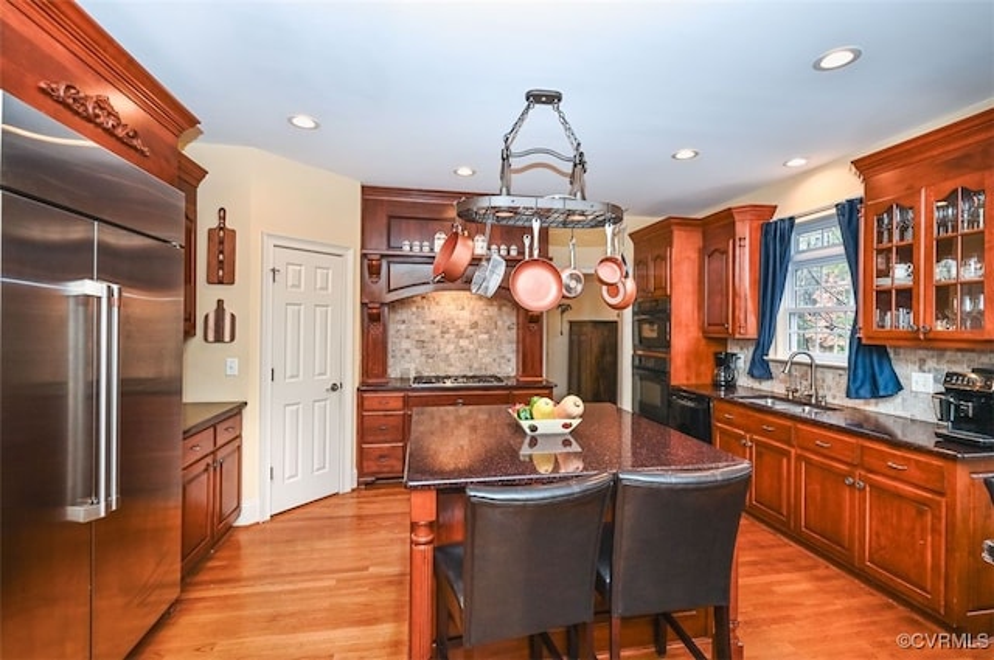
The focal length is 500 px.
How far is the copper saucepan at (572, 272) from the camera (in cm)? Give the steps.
Endpoints: (571, 237), (576, 298)
Actual span ≈ 33.1 cm
Span in pixels = √((576 - 571)² + (298 - 237)²) = 61 px
Distance from the camera = focal length · actual span / span in pixels = 500 · 33.1 / 61 = 271.3 cm
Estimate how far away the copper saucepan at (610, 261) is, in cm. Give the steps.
Endpoints: (615, 225), (601, 284)
Actual span ≈ 29.8 cm
Span in pixels = √((615 - 601)² + (284 - 225)²) = 61 px
Distance from the camera = focal length · actual span / span in pixels = 500 · 29.8 / 61 = 244.3 cm
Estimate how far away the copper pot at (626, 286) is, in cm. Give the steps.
Endpoints: (623, 254), (622, 310)
Actual span ≈ 27.2 cm
Span in pixels = √((623 - 622)² + (310 - 254)²) = 56 px
Distance from the camera = focal length · actual span / span in pixels = 500 · 27.2 / 56 = 242.9 cm
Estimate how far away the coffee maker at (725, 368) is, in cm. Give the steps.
Endpoints: (726, 351), (726, 389)
Actual span ≈ 34.5 cm
Span in pixels = 389 - 351 = 38 px
Distance from the camera = focal length · actual span / span in pixels = 500 · 34.5 / 38 = 453.9 cm
